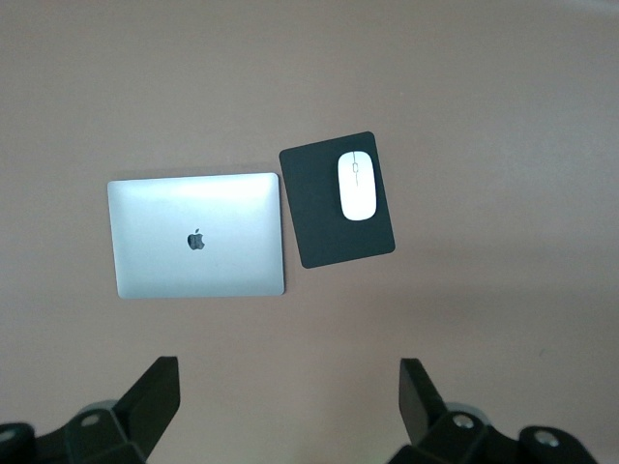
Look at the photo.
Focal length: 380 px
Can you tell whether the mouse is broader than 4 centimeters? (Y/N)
Y
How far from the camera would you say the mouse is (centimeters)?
roughly 61.1 centimeters
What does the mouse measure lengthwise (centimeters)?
roughly 11.4 centimeters
